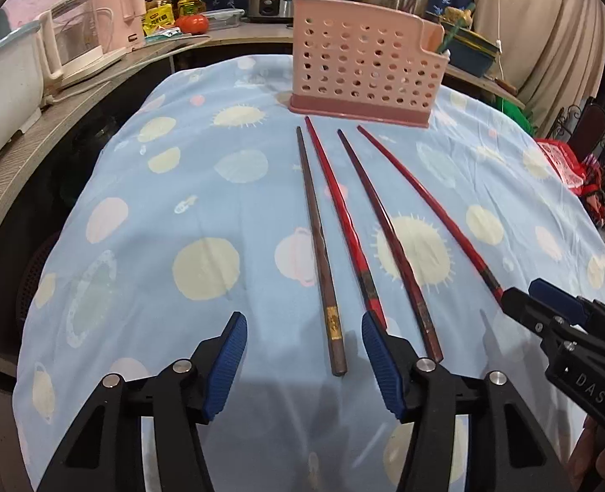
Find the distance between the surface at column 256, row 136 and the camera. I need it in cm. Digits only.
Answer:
25
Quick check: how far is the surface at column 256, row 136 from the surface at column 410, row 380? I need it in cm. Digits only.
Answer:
25
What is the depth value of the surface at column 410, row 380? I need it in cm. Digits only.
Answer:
7
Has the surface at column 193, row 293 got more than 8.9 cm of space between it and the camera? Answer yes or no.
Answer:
yes
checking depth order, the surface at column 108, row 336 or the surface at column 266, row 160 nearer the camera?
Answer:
surface at column 108, row 336
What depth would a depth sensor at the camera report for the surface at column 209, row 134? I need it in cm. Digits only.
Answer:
24
